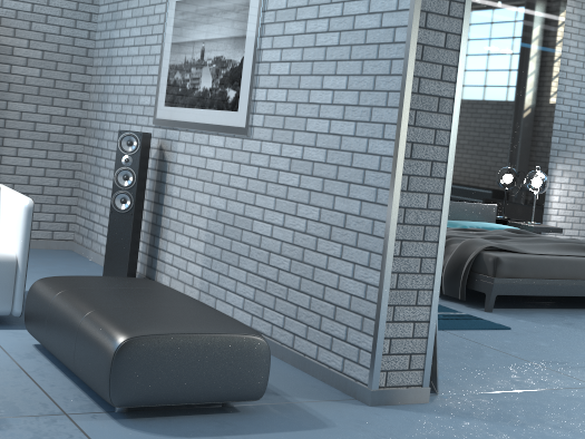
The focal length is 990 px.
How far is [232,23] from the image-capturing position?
19.0 ft

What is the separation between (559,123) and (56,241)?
559 centimetres

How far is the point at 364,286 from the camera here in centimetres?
444

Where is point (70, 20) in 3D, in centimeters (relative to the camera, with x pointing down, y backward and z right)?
(-161, -800, -179)

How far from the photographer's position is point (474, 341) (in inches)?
239

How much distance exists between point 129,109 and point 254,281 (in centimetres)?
243

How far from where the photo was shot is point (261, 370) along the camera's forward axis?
13.2 feet

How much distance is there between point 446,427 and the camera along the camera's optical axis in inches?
163

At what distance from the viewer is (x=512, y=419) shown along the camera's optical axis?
4.35 metres

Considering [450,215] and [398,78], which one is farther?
[450,215]

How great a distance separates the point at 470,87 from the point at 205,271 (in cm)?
482

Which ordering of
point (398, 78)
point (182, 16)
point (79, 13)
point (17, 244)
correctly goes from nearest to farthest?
1. point (398, 78)
2. point (17, 244)
3. point (182, 16)
4. point (79, 13)

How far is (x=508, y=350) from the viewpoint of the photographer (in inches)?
232

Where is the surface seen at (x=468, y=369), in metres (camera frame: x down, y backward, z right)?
(0.79, -5.27, 0.94)

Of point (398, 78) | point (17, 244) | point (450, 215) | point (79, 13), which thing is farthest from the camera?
point (450, 215)

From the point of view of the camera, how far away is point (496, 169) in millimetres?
10129

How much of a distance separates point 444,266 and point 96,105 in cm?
305

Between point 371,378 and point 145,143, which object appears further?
point 145,143

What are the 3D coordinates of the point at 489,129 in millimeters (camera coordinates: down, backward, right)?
(-919, -10022, 2026)

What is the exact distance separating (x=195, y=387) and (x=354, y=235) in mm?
1077

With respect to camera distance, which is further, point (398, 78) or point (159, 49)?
point (159, 49)

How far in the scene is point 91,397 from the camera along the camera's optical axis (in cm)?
407

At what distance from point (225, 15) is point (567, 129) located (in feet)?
19.6
